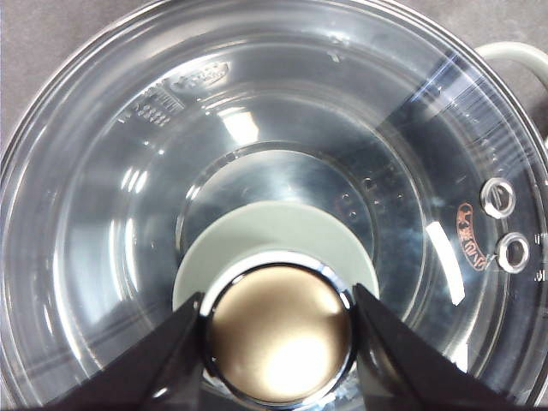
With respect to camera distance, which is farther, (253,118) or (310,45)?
(253,118)

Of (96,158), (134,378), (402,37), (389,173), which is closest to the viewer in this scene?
(134,378)

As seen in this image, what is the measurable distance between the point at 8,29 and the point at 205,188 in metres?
0.201

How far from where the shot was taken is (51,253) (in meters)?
0.177

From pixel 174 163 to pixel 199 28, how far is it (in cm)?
9.5

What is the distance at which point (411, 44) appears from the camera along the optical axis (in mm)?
162

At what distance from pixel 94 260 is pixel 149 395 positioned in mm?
162

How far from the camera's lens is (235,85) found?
8.03 inches

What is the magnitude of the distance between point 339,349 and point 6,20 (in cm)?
34.7

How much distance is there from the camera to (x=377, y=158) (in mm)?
247

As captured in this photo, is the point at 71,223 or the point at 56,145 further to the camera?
the point at 71,223

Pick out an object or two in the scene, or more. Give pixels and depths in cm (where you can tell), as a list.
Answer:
- lid knob (279,330): 8.8 cm
- domed glass lid (102,197)

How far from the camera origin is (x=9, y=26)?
291mm

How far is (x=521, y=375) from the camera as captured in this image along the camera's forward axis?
0.569 ft

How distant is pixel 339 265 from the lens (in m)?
0.115

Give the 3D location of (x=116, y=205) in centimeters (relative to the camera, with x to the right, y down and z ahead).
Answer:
(-9.2, 0.0, 21.3)

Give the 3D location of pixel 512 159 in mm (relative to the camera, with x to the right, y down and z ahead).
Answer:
(96, -19, 166)

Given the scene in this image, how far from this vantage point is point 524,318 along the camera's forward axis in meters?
0.175
